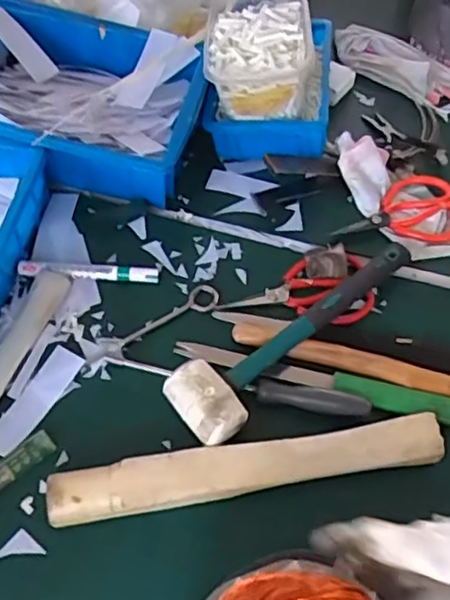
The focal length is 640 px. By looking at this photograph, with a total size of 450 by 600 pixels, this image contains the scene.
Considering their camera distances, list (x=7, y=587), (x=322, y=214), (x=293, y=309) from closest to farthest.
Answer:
1. (x=7, y=587)
2. (x=293, y=309)
3. (x=322, y=214)

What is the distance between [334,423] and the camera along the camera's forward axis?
1.922 feet

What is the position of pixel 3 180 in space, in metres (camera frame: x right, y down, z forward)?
(-0.232, -0.126, 0.682)

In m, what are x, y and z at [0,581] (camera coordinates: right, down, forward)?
(-0.174, 0.218, 0.523)

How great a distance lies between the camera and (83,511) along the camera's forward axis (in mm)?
528

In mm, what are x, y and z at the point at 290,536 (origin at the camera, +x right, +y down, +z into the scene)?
(55, 196, 541)

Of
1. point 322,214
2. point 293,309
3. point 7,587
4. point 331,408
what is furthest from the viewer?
point 322,214

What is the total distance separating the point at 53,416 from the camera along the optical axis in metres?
0.594

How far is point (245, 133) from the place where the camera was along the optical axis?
2.295 ft

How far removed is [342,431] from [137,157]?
1.075ft

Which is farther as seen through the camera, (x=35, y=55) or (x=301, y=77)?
(x=35, y=55)

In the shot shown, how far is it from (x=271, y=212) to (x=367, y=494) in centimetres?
31.6

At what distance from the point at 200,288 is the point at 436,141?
1.189ft

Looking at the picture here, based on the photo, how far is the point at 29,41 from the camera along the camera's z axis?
2.402 feet

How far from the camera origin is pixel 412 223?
0.705 meters

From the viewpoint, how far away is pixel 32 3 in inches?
29.00

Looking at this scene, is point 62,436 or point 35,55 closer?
point 62,436

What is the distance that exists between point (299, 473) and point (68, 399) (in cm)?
22.0

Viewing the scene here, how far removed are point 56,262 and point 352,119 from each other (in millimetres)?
407

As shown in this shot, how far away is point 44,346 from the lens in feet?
2.063

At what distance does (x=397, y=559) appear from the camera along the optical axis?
0.396m

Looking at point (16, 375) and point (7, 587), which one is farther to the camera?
point (16, 375)

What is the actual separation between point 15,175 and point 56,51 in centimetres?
18.1
